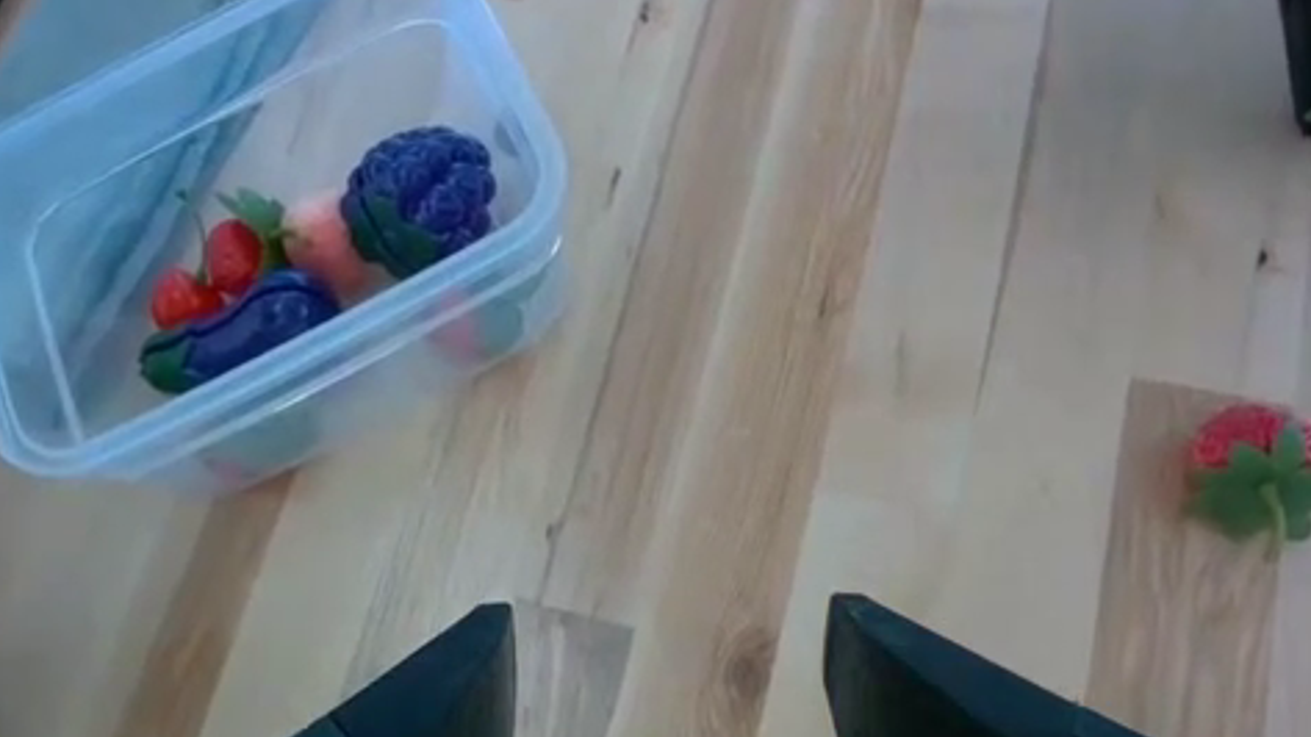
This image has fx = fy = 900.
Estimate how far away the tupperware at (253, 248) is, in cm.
27.3
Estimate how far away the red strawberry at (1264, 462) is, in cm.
25.1
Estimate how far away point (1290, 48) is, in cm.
28.3
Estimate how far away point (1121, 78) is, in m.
0.310
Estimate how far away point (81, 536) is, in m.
0.325
